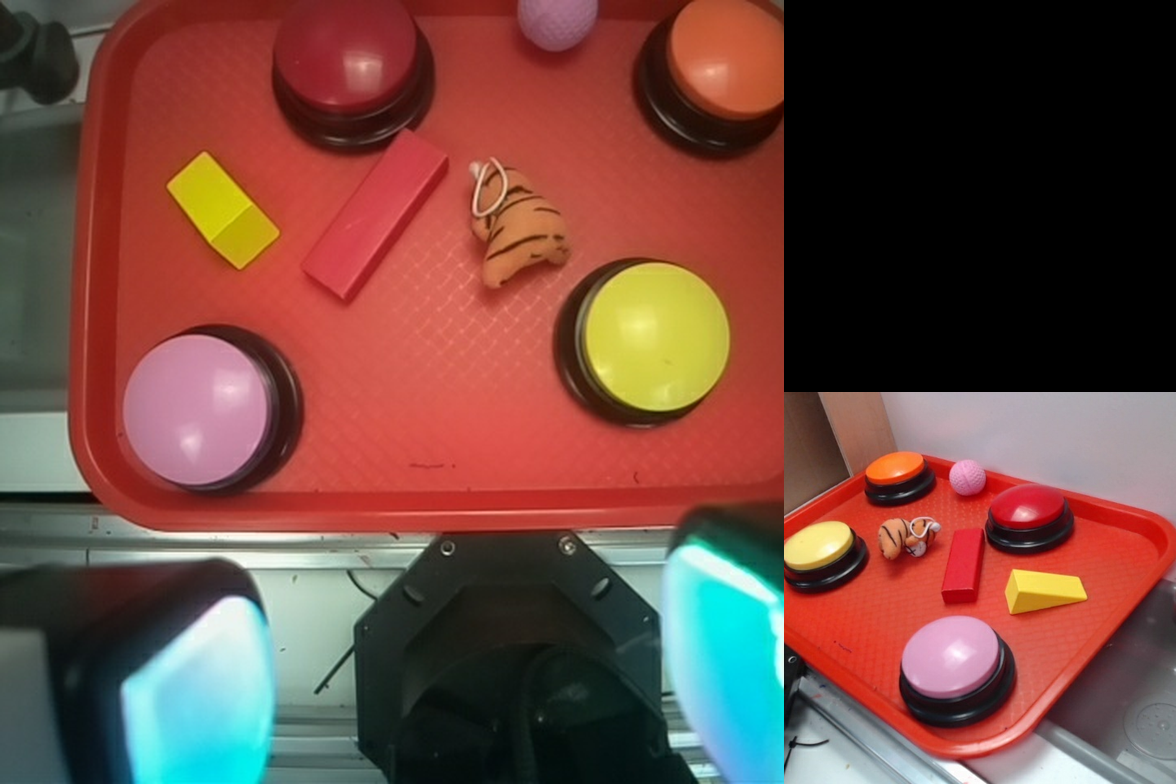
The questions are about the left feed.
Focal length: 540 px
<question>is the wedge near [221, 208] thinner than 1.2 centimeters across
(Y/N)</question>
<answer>N</answer>
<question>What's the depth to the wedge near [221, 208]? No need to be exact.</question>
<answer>About 26 centimeters from the camera.</answer>
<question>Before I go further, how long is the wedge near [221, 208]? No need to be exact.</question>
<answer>About 6 centimeters.</answer>
